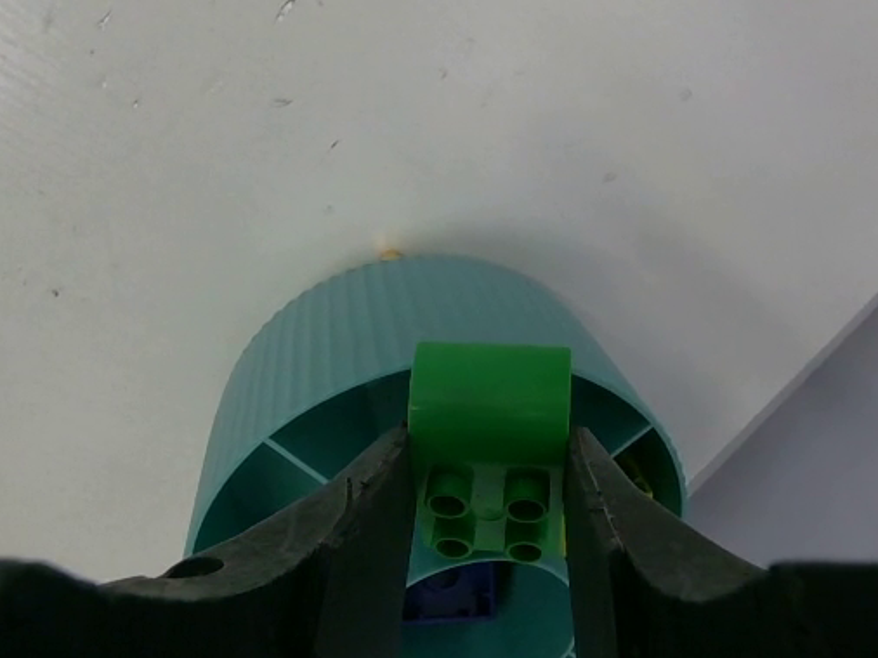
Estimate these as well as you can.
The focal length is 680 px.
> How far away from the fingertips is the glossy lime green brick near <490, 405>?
1.3 centimeters
